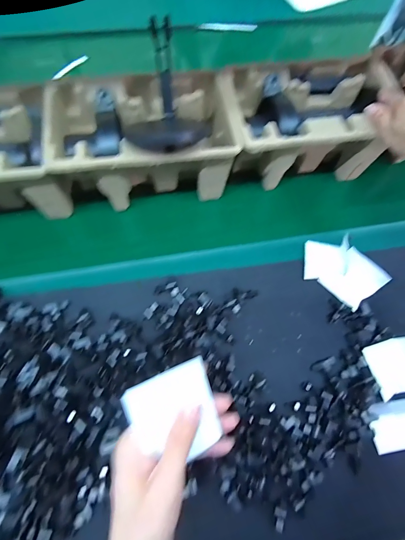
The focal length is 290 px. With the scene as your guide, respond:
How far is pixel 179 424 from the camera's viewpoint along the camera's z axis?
21.1 centimetres

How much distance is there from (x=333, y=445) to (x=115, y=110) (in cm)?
47.1

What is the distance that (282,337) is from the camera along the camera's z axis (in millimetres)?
356

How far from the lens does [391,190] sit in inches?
20.10

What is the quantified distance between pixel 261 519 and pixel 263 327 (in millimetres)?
195

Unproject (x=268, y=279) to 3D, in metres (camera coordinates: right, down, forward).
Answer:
(0.087, 0.013, 0.381)

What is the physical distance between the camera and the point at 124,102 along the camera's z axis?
0.362 metres

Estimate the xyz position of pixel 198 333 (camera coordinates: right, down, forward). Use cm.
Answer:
(-0.4, 7.3, 33.1)

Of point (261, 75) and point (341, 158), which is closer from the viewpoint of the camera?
point (261, 75)

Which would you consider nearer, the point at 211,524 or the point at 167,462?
the point at 167,462

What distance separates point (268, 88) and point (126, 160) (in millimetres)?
228

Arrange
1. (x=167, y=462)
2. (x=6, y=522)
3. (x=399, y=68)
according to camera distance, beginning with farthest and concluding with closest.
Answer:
(x=399, y=68) > (x=6, y=522) > (x=167, y=462)

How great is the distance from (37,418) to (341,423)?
1.014 feet

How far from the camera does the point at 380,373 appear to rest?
35.2 centimetres

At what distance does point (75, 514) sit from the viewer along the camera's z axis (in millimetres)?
273

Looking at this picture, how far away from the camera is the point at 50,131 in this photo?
0.327 m

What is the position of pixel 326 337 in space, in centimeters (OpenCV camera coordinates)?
(15.5, 8.4, 35.7)

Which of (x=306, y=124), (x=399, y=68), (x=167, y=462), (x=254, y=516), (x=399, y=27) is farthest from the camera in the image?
(x=399, y=27)

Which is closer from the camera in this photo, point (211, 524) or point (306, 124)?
point (211, 524)

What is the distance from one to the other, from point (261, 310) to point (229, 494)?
0.644 feet

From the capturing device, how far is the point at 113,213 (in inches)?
16.99

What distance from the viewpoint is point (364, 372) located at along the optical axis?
0.329 meters

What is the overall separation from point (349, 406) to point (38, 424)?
1.044 ft
